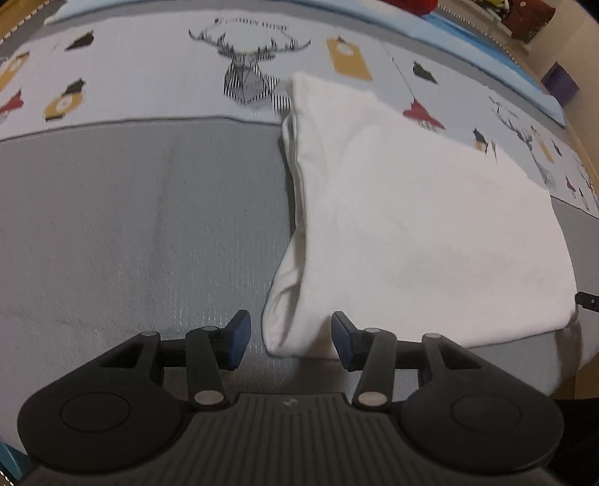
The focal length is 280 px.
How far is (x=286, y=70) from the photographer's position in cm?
29.9

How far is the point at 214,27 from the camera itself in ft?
1.03

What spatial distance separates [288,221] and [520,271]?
29.0 centimetres

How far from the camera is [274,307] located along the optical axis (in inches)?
7.63

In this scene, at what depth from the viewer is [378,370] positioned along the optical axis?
2.92 inches

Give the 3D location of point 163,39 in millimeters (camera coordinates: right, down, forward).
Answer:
(-186, -304, 283)

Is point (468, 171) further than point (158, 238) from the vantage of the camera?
Yes

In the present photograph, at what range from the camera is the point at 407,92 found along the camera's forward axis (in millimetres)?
349

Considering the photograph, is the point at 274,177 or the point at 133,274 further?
the point at 274,177

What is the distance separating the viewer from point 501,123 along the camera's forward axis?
423 mm

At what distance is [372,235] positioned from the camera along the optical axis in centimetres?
21.0

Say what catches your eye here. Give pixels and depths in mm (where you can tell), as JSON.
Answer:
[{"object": "sheet", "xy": [131, 231], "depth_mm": 192}, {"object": "folded white garment", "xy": [411, 209]}]

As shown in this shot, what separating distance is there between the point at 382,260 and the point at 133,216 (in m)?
0.20

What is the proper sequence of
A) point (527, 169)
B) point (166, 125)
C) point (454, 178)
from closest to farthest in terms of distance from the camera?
point (166, 125) → point (454, 178) → point (527, 169)

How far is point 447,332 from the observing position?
0.667 feet

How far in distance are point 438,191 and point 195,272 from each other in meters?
0.24

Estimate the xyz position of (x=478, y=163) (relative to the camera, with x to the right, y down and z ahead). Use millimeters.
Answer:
(256, -120, 309)

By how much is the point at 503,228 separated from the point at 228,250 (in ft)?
1.04
